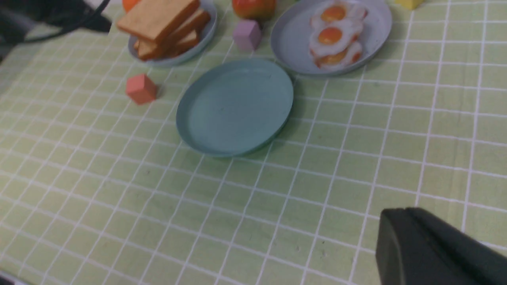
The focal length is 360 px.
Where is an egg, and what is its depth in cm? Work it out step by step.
Pixel: (335, 36)
Opposite edges: (309, 49), (363, 25)
Size in the image = sqrt((363 - 309)^2 + (49 - 25)^2) = 59 px
Real size: about 8.7 cm
Distance from the camera = focal length * real size / size in the image = 360 * 8.7 / 59 = 53.1 cm
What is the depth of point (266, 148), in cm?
50.4
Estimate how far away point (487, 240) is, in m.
0.36
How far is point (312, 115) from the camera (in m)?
0.51
